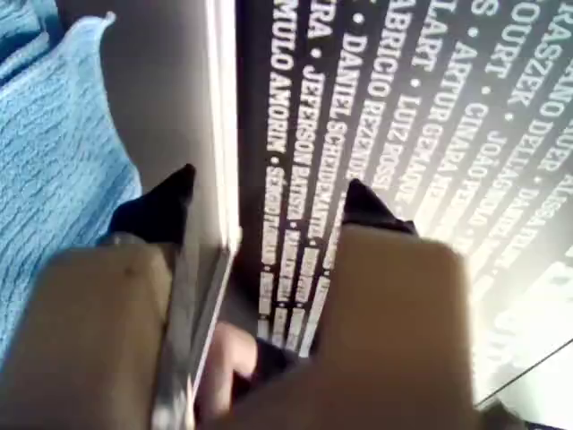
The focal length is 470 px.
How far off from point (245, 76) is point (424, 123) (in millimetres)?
249

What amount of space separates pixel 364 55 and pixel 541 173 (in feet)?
1.043

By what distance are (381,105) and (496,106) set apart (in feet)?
0.466

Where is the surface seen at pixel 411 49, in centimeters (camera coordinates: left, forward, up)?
(-17.1, 55.3, 20.3)

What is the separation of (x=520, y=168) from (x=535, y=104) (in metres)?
0.116

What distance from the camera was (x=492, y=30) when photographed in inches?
20.37

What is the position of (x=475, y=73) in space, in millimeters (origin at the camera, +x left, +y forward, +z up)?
(-251, 562, 178)

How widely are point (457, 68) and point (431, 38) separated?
0.172 ft

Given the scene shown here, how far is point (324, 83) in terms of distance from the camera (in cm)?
61.5

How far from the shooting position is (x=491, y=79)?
56.5 centimetres

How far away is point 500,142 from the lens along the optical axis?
638 millimetres

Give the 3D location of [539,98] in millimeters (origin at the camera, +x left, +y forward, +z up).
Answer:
(-334, 573, 152)

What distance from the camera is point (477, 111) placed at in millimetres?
606

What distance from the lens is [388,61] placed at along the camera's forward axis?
1.875ft

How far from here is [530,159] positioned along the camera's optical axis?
0.653 m

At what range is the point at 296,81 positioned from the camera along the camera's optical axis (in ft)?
2.036

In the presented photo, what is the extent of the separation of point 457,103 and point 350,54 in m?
0.154

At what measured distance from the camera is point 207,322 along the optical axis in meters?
0.733
